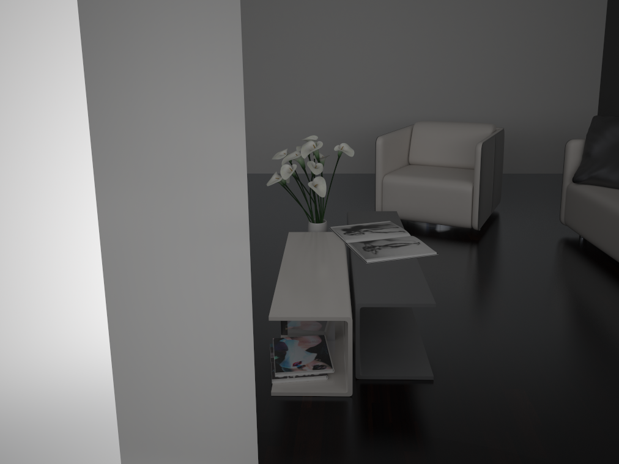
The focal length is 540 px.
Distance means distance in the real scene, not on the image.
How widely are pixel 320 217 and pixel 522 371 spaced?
52.4 inches

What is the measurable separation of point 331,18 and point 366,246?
11.6 ft

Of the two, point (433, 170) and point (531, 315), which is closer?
point (531, 315)

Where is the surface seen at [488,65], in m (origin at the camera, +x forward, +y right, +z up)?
(5.37, 1.84, 1.71)

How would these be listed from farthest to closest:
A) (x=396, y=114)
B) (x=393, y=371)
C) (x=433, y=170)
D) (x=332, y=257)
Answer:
(x=396, y=114)
(x=433, y=170)
(x=332, y=257)
(x=393, y=371)

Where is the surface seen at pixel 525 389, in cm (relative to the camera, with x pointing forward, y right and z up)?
(208, 80, -58)

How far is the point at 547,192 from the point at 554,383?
10.5 ft

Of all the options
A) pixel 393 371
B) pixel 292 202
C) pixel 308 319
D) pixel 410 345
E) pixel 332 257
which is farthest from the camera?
pixel 292 202

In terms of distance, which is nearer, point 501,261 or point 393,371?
point 393,371

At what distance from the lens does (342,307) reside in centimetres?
203

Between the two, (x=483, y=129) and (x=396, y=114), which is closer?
(x=483, y=129)

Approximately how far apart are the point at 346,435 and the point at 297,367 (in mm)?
365

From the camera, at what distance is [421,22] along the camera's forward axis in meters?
5.29

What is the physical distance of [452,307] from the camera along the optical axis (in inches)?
107

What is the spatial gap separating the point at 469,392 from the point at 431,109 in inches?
158

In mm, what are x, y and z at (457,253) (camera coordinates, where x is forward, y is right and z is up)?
(3445, 934, -132)

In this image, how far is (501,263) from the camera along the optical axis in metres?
3.27

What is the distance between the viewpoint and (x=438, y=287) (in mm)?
2964

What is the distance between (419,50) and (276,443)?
453 cm

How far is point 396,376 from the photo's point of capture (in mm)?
2148

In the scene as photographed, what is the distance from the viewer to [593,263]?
10.7ft

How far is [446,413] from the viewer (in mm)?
1958

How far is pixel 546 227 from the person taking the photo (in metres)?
3.91
